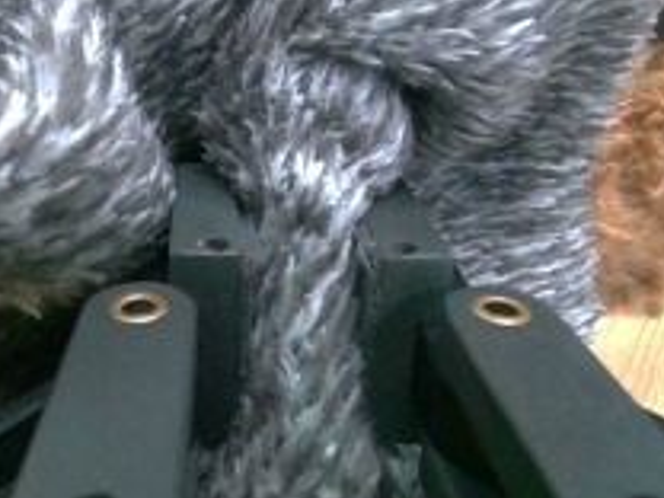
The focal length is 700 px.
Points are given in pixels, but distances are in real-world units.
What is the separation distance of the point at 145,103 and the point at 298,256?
1.18 inches

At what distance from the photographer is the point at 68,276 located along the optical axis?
8.2 centimetres

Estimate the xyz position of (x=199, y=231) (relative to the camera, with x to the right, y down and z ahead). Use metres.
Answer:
(-0.016, -0.002, 0.082)

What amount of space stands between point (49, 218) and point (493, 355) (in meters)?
0.050

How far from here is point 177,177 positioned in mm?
93

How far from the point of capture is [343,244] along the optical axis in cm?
8.5

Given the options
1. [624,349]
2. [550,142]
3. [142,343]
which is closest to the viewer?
[142,343]

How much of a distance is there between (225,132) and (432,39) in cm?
2.9

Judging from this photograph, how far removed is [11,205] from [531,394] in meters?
0.056

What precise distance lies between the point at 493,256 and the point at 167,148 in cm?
5.7

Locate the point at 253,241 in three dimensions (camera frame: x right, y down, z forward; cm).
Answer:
(-1.0, -0.1, 8.5)

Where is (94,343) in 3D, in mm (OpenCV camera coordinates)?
(-24, 9, 67)

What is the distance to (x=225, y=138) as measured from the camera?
90mm

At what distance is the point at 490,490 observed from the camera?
71mm

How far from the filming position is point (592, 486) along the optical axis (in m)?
0.056

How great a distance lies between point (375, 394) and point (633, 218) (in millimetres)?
150

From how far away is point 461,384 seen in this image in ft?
0.235

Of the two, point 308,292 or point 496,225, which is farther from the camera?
point 496,225

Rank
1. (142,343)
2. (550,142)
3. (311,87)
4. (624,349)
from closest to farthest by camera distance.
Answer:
(142,343), (311,87), (550,142), (624,349)

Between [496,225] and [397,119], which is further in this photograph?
[496,225]

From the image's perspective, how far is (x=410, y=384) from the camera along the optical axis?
85mm

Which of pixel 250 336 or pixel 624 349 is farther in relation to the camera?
pixel 624 349

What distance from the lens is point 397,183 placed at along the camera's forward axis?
97mm
